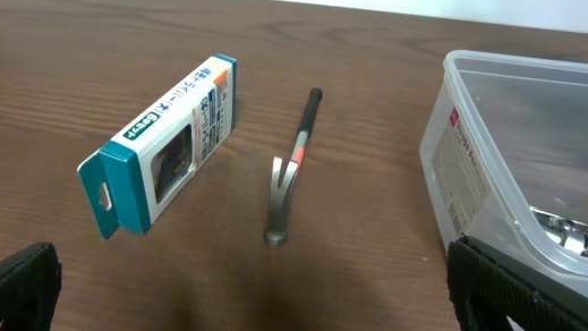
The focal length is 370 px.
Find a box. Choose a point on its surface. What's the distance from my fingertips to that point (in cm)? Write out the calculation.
Where the fingertips would meet: at (261, 258), depth: about 9.5 cm
Box: at (135, 174), depth: about 22.4 cm
Ahead = object depth - fingertip depth = 22.4 - 9.5 = 12.9 cm
Right of the fingertips: about -7.8 cm
Down from the fingertips: about -0.6 cm
Straight-line distance = sqrt(ahead^2 + right^2 + down^2) = sqrt(12.9^2 + (-7.8)^2 + (-0.6)^2) = 15.1 cm
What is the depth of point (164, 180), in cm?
26.2
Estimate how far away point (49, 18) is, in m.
0.501
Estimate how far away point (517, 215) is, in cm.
17.6
